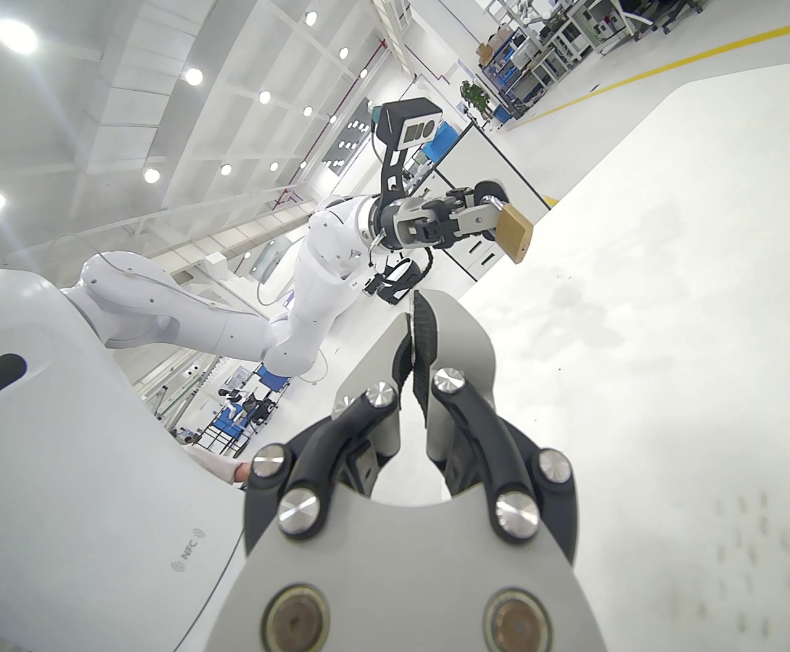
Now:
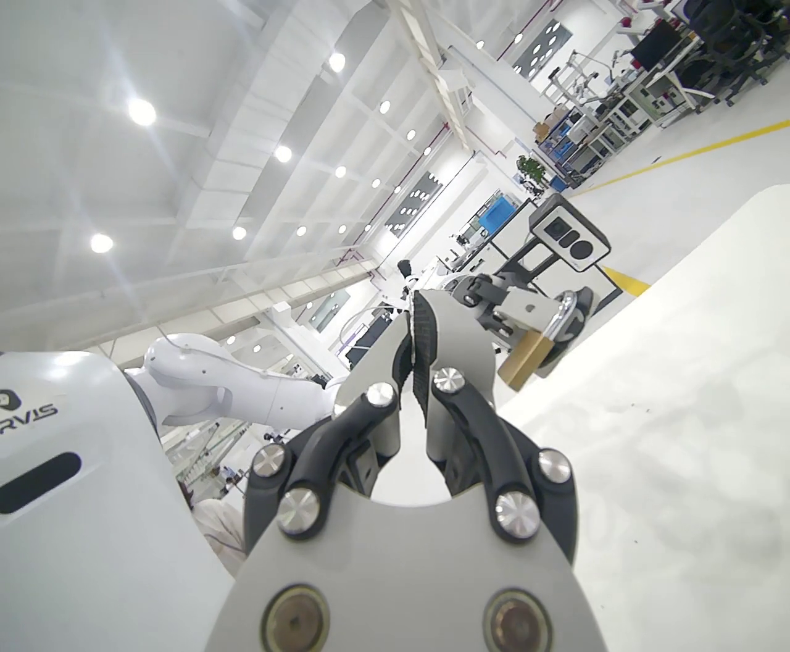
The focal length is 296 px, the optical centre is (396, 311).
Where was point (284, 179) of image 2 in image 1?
[198, 107]
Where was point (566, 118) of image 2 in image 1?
[510, 40]
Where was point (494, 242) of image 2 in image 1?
[439, 169]
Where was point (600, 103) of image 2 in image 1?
[543, 25]
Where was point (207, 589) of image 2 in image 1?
[184, 482]
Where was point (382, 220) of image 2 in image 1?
[319, 155]
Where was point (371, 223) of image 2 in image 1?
[307, 159]
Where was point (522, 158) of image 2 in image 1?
[466, 84]
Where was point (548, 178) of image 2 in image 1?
[492, 107]
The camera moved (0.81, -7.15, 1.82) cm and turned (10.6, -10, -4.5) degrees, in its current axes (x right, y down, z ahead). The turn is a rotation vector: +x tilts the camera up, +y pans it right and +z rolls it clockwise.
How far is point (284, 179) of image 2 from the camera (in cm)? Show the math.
Same point in image 1: (198, 107)
Lens distortion: too large to triangulate
Depth ≈ 383.1 cm
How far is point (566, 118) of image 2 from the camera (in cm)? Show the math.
Same point in image 1: (510, 40)
Lens distortion: too large to triangulate
Depth ≈ 476.0 cm
